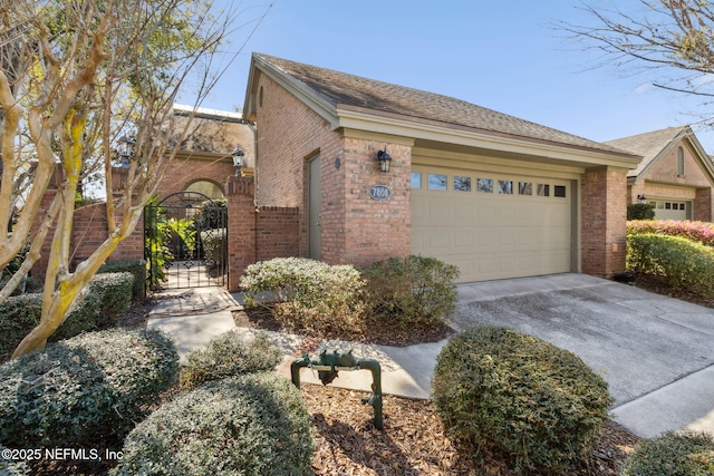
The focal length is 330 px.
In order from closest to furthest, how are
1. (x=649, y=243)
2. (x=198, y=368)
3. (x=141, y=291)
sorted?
(x=198, y=368) → (x=141, y=291) → (x=649, y=243)

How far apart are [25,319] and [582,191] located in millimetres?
10906

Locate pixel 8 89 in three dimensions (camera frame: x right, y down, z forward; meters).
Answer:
(-2.22, -0.94, 2.11)

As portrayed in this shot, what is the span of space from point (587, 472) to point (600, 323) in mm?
4052

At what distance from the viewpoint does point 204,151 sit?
14398 mm

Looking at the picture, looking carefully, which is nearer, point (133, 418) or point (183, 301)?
point (133, 418)

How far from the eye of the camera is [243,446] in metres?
1.48

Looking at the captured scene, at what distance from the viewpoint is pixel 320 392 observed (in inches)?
114

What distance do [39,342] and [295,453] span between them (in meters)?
2.20

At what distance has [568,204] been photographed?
8.82 m

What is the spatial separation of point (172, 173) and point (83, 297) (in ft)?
38.6

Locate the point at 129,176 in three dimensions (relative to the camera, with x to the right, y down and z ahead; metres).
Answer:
(-1.64, -0.44, 2.40)

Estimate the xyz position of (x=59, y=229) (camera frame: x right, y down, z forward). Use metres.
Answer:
(-2.14, -0.06, 2.38)

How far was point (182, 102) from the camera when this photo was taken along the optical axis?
359 centimetres

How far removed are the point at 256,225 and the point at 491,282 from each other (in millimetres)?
5297

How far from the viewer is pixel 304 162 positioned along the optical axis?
290 inches

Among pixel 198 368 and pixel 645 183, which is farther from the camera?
pixel 645 183

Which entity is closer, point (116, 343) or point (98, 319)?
point (116, 343)

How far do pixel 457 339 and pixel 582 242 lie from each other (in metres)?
7.92

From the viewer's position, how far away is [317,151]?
6688mm

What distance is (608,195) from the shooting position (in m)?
8.27

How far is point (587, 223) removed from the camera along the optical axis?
8.65m

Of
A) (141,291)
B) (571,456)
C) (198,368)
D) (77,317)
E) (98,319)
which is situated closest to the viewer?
(571,456)
